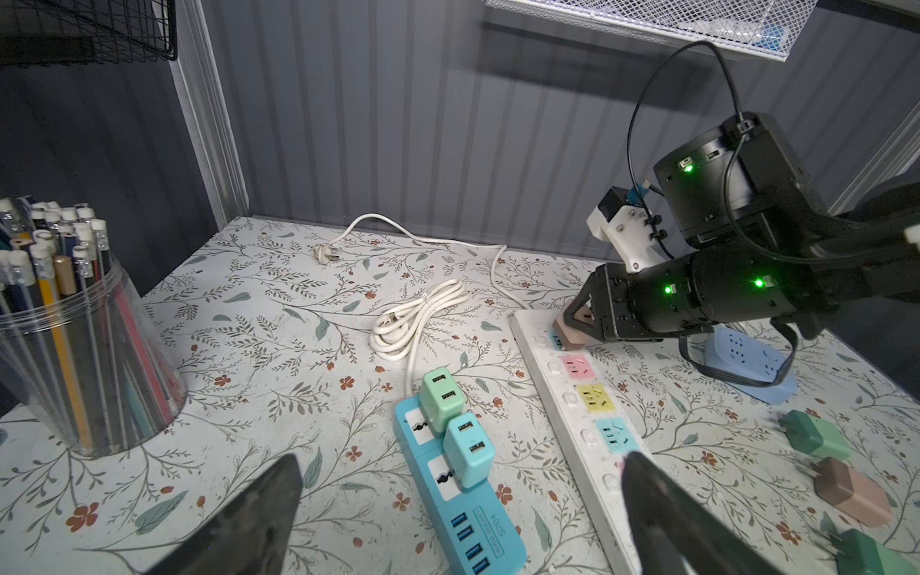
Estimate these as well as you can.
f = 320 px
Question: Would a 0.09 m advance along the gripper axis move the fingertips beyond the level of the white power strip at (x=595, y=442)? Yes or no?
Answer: No

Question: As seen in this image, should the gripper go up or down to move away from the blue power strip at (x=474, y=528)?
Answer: up

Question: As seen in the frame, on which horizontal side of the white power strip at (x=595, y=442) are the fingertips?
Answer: left

